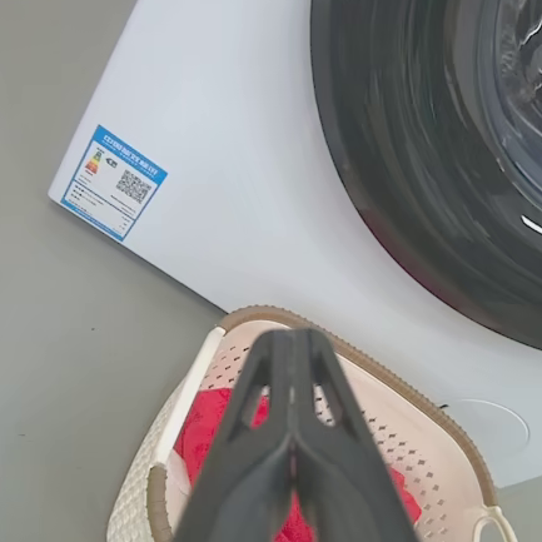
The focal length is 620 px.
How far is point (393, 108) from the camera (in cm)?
42.9
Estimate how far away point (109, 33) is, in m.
0.82
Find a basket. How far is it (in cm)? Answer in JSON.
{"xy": [433, 462], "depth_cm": 57.8}
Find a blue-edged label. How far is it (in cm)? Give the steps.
Pixel: (114, 183)
Opposite edges: (79, 164), (144, 207)
Apparent size = √((144 - 79)² + (207 - 164)²) = 78 px
Physical size ≈ 7.2 cm
Depth = focal length · physical size / apparent size = 620 · 7.2 / 78 = 57.2 cm
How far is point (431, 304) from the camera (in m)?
0.57
